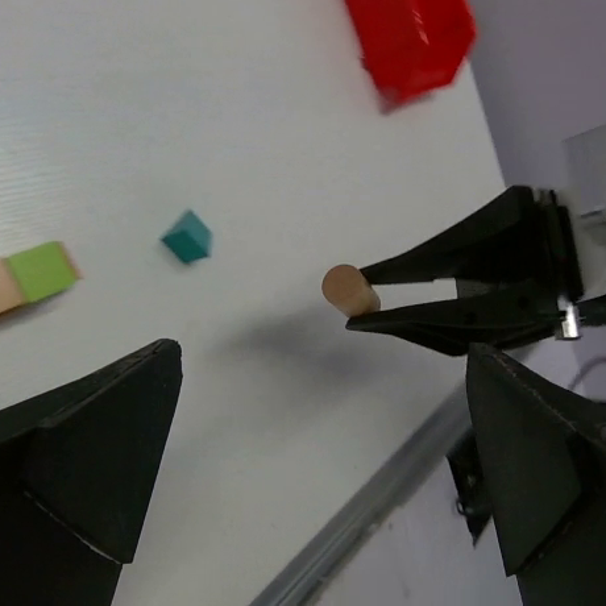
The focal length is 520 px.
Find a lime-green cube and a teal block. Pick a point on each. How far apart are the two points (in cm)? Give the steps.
Lime-green cube: at (42, 269), depth ~ 26.2 cm
Teal block: at (189, 236), depth ~ 35.0 cm
Offset in the image plane ~ 5.7 cm
Depth offset = 35.0 - 26.2 = 8.8 cm
Total distance = sqrt(offset in the image plane**2 + depth offset**2) = sqrt(5.7**2 + 8.8**2) = 10.5 cm
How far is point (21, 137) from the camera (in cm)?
30.5
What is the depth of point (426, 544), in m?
0.53
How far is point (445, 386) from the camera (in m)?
0.59
